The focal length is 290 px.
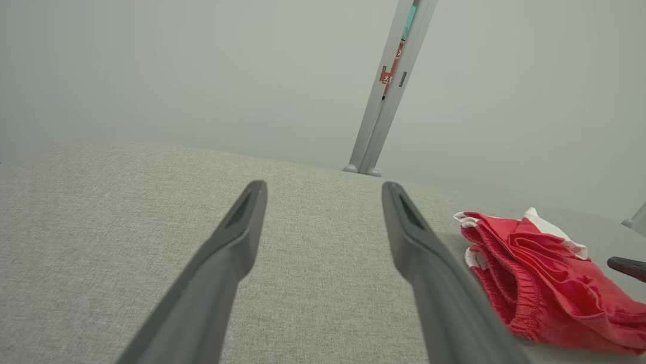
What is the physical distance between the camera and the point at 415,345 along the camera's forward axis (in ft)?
0.72

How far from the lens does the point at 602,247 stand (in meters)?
0.44

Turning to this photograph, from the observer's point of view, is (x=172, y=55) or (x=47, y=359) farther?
(x=172, y=55)

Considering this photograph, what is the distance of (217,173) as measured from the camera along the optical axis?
363 millimetres

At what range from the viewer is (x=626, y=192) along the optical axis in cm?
92.1

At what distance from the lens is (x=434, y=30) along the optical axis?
2.062 ft

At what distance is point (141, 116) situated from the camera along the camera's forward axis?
668 mm

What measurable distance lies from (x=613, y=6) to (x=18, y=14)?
1295mm

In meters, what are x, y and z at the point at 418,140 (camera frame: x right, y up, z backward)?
(0.251, 0.109, -0.763)

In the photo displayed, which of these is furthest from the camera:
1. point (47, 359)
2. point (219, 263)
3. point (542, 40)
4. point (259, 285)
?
point (542, 40)

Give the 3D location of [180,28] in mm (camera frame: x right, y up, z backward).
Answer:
(-297, 320, -582)

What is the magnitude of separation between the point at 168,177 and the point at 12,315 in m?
0.18

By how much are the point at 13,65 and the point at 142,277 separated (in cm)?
73.7

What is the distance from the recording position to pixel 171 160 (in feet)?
1.21

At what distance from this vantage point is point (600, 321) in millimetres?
212

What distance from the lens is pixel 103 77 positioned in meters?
0.62

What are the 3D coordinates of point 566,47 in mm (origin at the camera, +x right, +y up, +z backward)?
(574, 316, -670)

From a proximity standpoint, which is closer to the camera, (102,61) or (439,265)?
(439,265)

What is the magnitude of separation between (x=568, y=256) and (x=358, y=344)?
21.3 centimetres

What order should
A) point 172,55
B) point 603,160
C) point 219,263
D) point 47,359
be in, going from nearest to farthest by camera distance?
point 219,263 < point 47,359 < point 172,55 < point 603,160

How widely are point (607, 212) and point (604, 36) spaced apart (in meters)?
0.60

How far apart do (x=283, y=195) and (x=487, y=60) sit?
616 millimetres

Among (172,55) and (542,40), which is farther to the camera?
(542,40)
